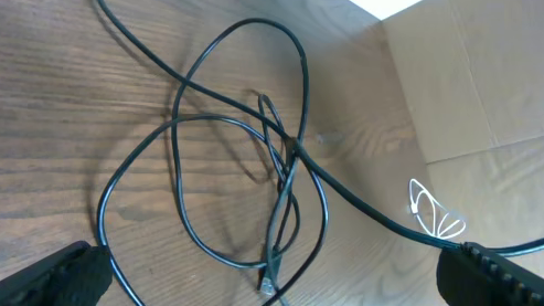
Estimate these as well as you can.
1. Report the depth difference of the spot at pixel [508, 194] with respect to the spot at pixel [65, 272]. Answer in cm. Digits only.
75.8
2. Find the depth of the spot at pixel [394, 115]. Answer in cm. Digits only.
83.6
3. Compare the spot at pixel [225, 266] with the spot at pixel [6, 295]: which one is closer to the camera?
spot at pixel [6, 295]
4. Let me know the depth of the spot at pixel [206, 191]. Answer in cm. Digits only.
32.5
5. Work out how far the spot at pixel [508, 194] is from the spot at pixel [65, 272]. Answer in cm. Digits only.
97.4
